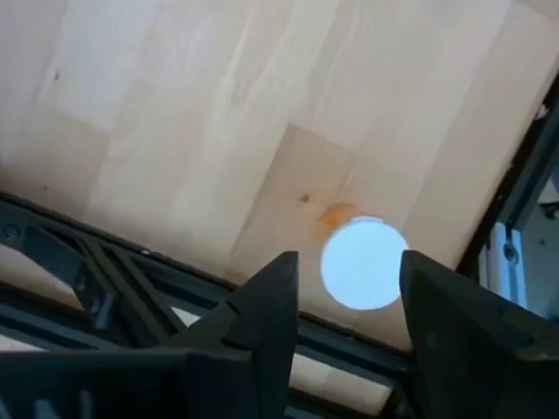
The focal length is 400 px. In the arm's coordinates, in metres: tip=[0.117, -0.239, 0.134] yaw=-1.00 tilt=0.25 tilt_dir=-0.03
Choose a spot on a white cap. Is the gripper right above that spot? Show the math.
White cap: at (365, 246)
Going straight down, the gripper lands at: (295, 198)
Error right in the image ≈ 0.028 m
Error up in the image ≈ -0.016 m
Image right, in the arm's axes = (cos(yaw), sin(yaw)) = (cos(-1.00), sin(-1.00)) = (0.540, -0.841)
Image up, in the arm's axes = (-sin(yaw), cos(yaw)) = (0.841, 0.540)
Move = error right · image right + error up · image up = 0.028 · (0.540, -0.841) + (-0.016) · (0.841, 0.540) = (0.002, -0.032) m
Target = tip + move = (0.117, -0.239) + (0.002, -0.032) = (0.119, -0.271) m
Length of the move = √(0.002² + (-0.032)²) = 0.032 m
Lined up (within 0.02 m)? 0.032 ≥ 0.02, so no
